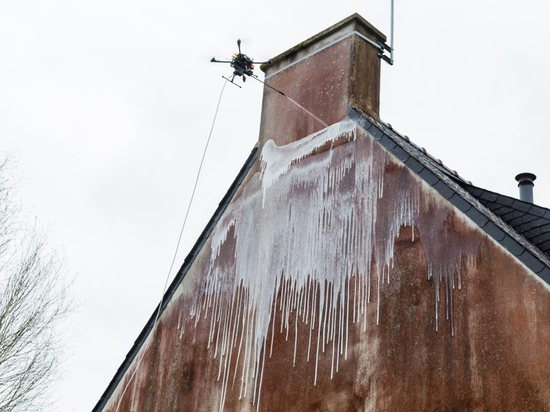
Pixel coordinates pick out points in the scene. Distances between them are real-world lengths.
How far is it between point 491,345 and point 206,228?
5.33 meters

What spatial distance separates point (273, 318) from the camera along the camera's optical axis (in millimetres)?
9266

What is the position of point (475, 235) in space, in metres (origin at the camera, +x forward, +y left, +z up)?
(7.34, -1.91, -0.28)

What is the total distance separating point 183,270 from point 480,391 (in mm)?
5508

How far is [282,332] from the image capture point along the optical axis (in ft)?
29.7

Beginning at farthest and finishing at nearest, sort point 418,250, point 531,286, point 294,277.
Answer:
point 294,277 → point 418,250 → point 531,286

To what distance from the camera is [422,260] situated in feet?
25.5

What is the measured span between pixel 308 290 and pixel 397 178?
169cm

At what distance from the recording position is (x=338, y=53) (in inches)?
402

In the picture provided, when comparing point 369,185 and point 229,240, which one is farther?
point 229,240

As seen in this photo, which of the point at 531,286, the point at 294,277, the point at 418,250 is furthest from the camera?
the point at 294,277

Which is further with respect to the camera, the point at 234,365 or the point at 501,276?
the point at 234,365

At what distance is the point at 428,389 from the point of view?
7.16 metres

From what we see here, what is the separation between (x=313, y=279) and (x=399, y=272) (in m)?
1.35

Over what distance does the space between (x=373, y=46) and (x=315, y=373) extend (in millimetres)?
4484

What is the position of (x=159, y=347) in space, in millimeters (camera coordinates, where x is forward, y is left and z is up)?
(10938, 1637, -2008)

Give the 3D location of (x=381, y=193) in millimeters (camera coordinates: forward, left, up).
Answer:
(8570, -1191, 142)

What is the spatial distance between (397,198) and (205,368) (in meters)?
3.54

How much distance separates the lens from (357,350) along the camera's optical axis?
8.00 metres

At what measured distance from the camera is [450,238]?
7578 mm

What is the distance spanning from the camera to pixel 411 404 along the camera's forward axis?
725 centimetres

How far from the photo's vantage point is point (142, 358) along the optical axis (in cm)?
1112

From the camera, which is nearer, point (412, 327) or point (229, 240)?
point (412, 327)
